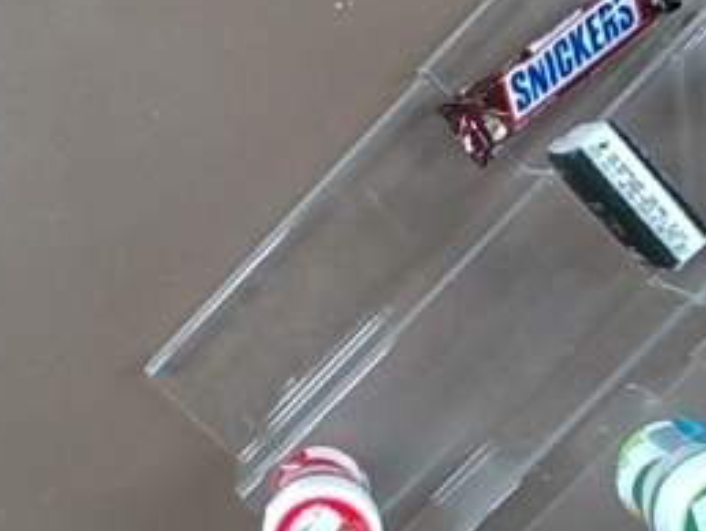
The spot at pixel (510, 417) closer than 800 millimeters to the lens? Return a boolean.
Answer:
True
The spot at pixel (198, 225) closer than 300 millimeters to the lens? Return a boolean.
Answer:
False
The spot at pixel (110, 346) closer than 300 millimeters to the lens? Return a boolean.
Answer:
False
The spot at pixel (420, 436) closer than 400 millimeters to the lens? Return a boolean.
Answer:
False
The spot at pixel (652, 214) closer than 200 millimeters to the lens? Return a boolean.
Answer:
False
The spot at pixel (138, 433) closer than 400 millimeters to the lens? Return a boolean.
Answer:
False
